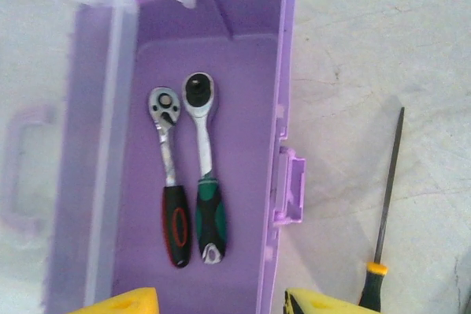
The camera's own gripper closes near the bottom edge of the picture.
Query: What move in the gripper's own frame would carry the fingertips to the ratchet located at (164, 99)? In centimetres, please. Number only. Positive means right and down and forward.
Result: (-4.4, -2.5, +19.0)
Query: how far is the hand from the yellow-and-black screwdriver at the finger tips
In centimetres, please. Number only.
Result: 15.5
